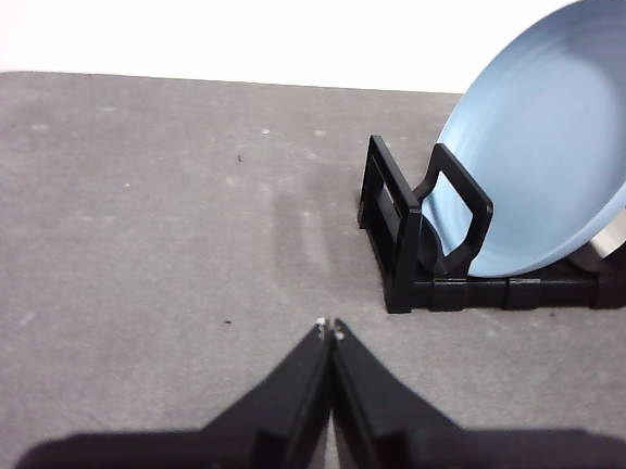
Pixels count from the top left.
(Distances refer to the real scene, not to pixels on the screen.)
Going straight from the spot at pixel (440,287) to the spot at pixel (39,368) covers 0.236 m.
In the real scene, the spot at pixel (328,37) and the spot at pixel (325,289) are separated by 0.527 m, point to point.
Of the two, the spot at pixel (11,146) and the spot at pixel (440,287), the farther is the spot at pixel (11,146).
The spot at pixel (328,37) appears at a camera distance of 0.746 m.
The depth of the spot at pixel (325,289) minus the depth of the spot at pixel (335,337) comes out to 0.222 m.
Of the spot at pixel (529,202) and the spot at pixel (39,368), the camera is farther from the spot at pixel (529,202).
